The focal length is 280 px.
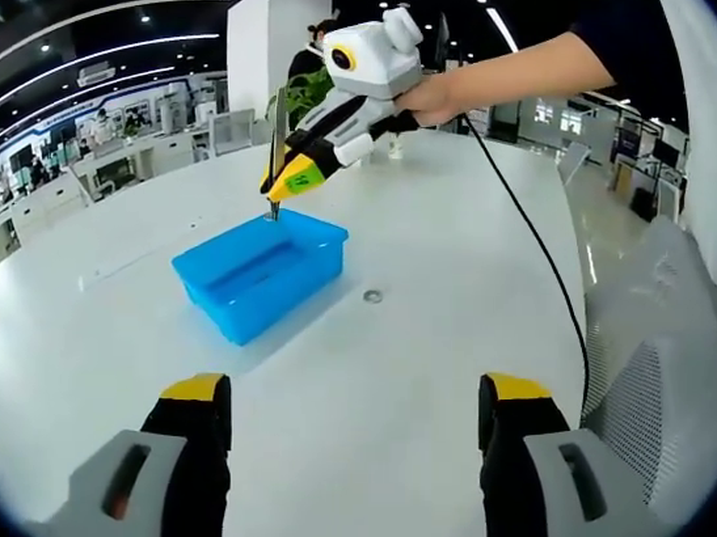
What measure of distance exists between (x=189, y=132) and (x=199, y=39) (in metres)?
3.330

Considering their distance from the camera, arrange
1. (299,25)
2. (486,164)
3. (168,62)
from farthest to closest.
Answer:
1. (168,62)
2. (299,25)
3. (486,164)

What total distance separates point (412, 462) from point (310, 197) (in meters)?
0.486

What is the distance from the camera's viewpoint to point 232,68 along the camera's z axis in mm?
2634

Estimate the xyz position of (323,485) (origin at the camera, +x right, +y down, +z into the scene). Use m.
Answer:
(-0.022, 0.139, 0.136)

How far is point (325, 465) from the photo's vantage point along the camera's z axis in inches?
5.85

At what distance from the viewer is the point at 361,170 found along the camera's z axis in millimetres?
693

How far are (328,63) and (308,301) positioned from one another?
0.237 m

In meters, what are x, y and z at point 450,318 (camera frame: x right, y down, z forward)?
(0.092, 0.051, 0.265)

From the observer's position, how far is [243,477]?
13.3 centimetres

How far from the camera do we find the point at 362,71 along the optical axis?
18.5cm

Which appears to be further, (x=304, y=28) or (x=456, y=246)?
(x=304, y=28)

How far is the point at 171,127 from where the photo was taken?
7.566ft

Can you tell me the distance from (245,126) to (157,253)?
7.791 ft

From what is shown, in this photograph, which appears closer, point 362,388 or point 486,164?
point 362,388

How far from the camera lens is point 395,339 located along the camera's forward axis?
0.244 m

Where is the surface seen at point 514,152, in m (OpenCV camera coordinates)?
(0.826, -0.598, 1.199)

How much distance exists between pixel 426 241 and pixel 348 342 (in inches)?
8.44

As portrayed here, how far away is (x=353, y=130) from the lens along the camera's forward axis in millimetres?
208

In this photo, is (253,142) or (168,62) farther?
(168,62)

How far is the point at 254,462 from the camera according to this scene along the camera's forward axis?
144 mm

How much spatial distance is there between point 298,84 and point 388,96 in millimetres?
625

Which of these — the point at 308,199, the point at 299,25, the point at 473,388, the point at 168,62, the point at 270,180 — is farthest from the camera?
the point at 168,62
